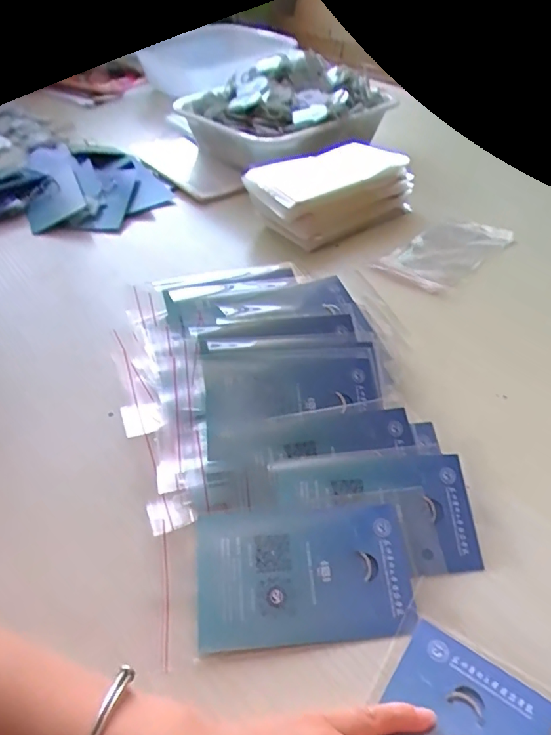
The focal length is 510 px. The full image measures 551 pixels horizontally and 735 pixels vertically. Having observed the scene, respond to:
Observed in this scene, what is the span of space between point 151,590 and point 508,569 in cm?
23.9

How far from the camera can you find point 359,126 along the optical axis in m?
0.867

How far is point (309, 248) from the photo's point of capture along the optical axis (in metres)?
0.667

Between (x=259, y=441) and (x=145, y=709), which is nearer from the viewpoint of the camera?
(x=145, y=709)

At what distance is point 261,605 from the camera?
31.5cm

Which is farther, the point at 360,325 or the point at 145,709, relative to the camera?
the point at 360,325

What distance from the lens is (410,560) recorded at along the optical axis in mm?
337

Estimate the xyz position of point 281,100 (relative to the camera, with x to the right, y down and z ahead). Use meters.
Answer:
(0.010, -0.437, 0.833)

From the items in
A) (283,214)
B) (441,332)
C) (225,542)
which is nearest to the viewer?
(225,542)

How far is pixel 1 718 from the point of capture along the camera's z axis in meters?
0.245

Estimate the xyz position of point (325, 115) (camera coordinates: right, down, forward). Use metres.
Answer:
(0.078, -0.391, 0.788)

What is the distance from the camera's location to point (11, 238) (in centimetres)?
71.5

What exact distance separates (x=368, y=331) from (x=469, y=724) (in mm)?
291

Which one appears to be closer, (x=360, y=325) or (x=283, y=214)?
(x=360, y=325)

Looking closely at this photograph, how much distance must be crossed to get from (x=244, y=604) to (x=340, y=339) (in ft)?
0.746

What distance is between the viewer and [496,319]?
581 mm

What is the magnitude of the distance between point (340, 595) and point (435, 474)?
112mm

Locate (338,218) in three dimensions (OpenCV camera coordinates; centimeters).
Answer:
(8.6, -20.4, 69.4)

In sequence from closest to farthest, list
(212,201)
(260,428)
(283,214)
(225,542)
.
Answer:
1. (225,542)
2. (260,428)
3. (283,214)
4. (212,201)

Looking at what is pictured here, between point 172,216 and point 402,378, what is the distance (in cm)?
47.4

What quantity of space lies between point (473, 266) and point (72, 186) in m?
0.598

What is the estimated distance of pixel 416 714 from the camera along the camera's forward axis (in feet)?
0.899

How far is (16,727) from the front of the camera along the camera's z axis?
24.3cm
